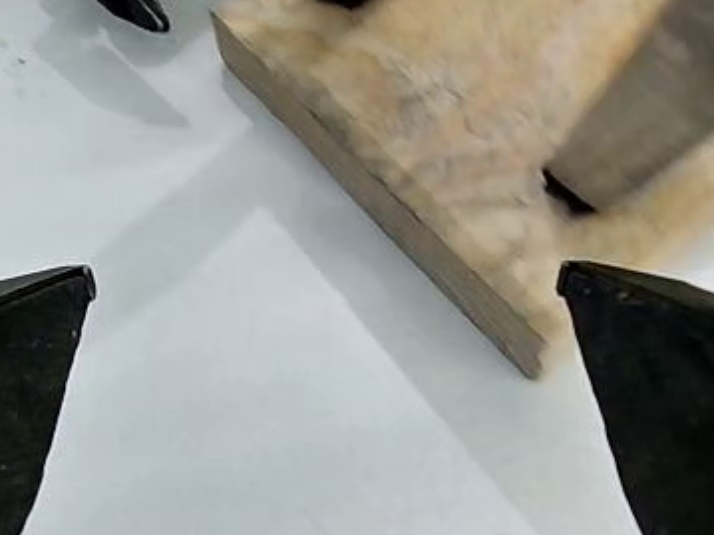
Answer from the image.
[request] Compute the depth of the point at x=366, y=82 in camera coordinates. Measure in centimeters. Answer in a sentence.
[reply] The point at x=366, y=82 is at a depth of 16.6 cm.
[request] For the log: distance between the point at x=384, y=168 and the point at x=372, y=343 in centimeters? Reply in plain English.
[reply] Straight-line distance, the point at x=384, y=168 to the point at x=372, y=343: 4.5 cm.
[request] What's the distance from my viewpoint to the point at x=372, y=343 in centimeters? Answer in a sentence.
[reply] The point at x=372, y=343 sits 15.8 cm from the camera.
